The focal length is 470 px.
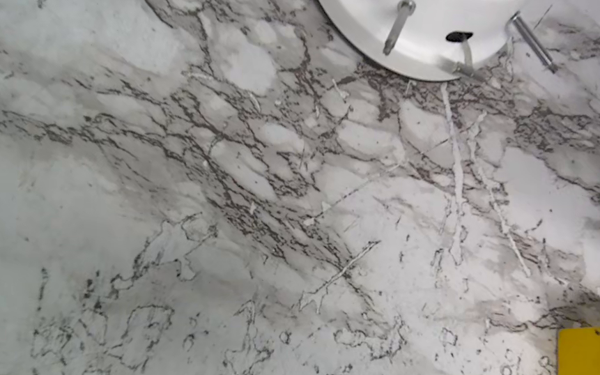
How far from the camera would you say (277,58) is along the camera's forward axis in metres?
0.218

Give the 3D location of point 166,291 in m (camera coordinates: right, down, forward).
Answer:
(-0.050, 0.037, 0.173)

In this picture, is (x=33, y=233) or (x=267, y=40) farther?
(x=267, y=40)

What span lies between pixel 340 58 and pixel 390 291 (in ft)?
0.337

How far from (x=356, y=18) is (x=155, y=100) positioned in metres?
0.092

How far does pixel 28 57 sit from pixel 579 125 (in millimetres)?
263

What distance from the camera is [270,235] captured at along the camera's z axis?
19.2cm

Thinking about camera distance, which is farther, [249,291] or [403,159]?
[403,159]

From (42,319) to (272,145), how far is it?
0.355 ft

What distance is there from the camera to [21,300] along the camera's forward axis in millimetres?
159

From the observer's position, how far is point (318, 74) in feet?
0.726

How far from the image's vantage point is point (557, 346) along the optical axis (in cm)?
21.5

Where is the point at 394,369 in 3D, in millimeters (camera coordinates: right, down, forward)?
(40, 72, 189)

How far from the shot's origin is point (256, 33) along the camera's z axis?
0.218m

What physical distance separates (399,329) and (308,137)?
0.286 feet

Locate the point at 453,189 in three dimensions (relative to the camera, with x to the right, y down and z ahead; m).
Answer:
(0.073, 0.002, 0.224)

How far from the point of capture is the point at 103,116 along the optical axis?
0.187 meters

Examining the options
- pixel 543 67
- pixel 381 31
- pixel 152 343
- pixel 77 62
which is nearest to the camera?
pixel 152 343

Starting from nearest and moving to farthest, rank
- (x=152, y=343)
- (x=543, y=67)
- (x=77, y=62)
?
(x=152, y=343) < (x=77, y=62) < (x=543, y=67)

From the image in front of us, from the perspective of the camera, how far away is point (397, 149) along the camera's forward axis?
222 millimetres

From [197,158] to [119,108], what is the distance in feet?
0.113

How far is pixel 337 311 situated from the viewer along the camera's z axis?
19.0cm

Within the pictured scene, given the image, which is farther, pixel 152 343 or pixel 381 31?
pixel 381 31
